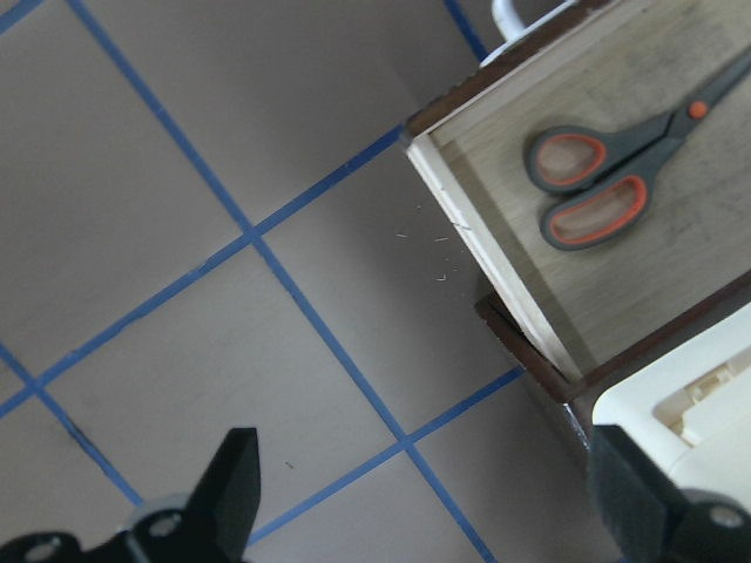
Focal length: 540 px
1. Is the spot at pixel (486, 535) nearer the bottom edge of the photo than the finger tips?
Yes.
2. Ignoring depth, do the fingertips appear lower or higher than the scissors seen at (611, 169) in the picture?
Lower.
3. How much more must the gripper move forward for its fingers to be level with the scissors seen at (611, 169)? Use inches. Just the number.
7
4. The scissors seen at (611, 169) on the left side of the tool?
No.
